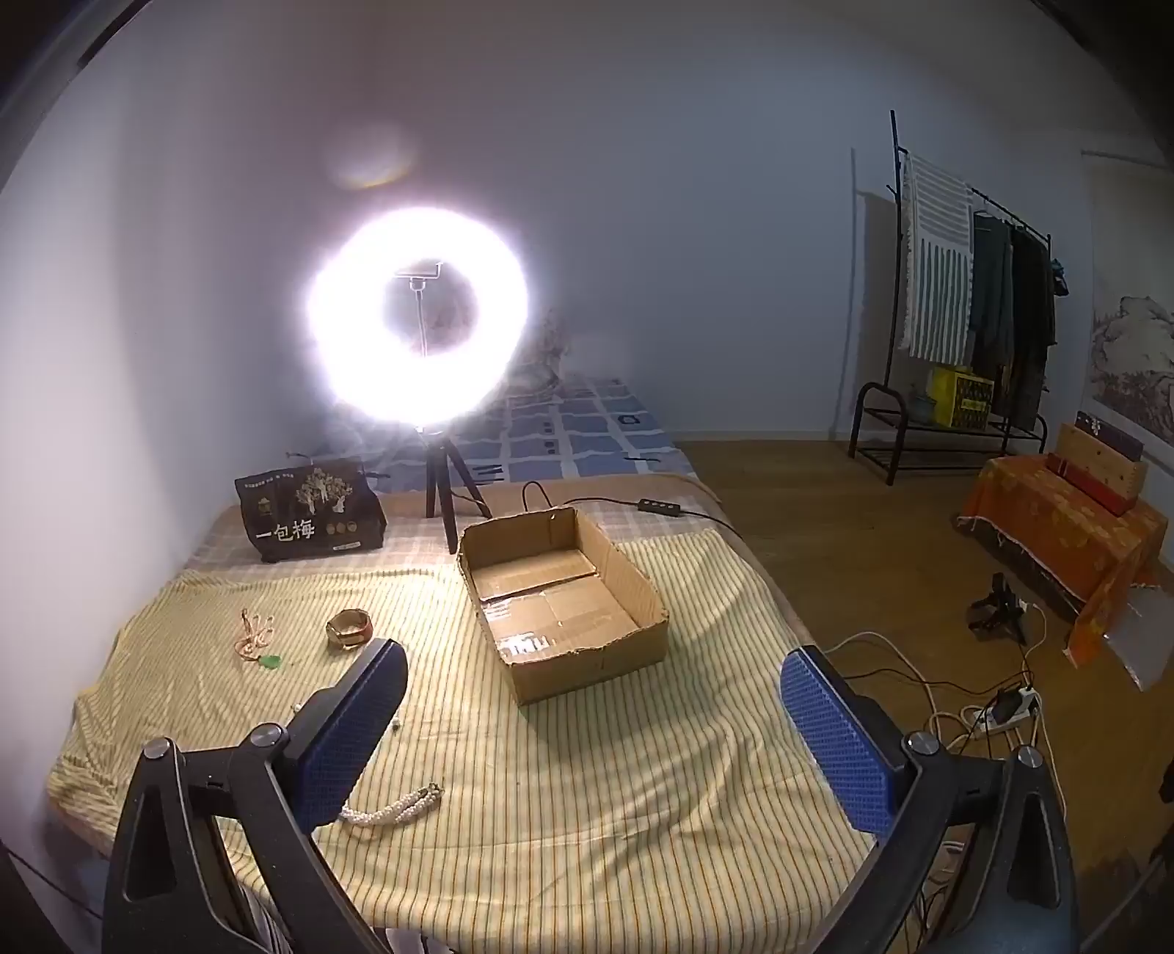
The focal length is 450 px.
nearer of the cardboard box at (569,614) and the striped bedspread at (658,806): striped bedspread
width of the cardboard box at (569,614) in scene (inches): 7.5
